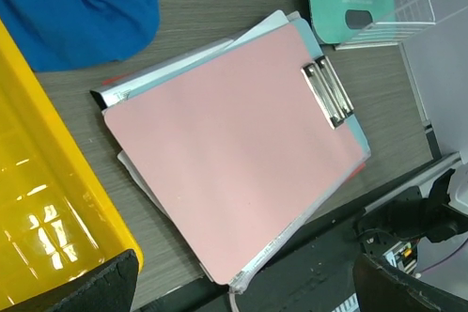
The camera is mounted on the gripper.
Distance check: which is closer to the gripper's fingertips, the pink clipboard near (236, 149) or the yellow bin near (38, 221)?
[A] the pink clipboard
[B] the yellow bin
[B] the yellow bin
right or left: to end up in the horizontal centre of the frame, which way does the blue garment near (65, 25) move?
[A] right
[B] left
[A] right
